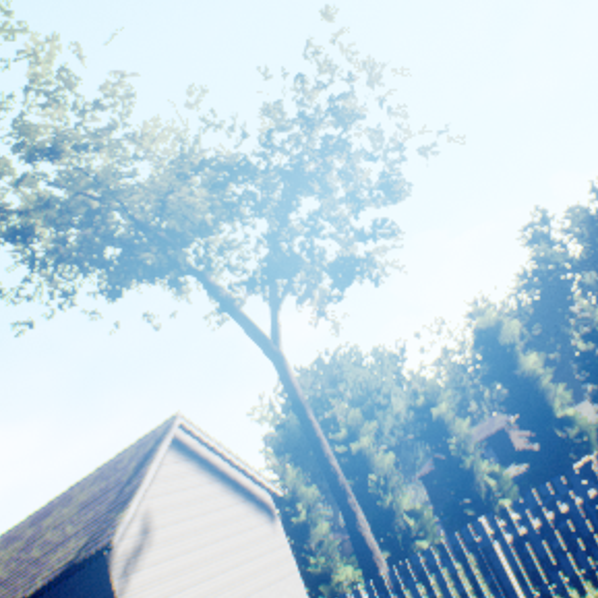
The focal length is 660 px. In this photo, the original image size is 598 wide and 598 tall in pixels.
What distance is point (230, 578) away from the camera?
3072cm

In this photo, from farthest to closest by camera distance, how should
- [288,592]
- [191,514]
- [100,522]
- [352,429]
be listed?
[352,429]
[288,592]
[191,514]
[100,522]

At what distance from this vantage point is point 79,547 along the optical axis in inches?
1108

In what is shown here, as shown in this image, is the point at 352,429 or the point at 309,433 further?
the point at 352,429

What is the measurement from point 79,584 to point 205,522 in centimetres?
552

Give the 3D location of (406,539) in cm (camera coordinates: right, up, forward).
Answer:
(642, -1295, 4083)

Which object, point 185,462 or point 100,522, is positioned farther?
point 185,462

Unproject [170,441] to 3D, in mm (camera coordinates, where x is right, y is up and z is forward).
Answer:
(-5373, -5736, 31851)

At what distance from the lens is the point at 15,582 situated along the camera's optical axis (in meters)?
30.4

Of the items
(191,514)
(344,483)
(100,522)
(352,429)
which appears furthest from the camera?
(352,429)

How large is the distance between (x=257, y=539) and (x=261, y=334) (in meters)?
13.0

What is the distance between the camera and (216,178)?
24.4 meters

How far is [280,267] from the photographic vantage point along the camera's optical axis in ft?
74.6

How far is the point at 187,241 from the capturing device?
94.2ft

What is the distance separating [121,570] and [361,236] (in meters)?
14.6

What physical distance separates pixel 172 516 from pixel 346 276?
42.9 feet

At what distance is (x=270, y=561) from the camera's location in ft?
108

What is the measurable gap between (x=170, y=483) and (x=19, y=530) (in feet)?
32.1

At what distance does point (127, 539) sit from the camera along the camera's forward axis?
27.7m

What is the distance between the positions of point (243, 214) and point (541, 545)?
24.8m

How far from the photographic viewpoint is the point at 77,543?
2867cm

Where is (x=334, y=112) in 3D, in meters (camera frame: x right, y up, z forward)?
(1.51, 7.89, 26.61)
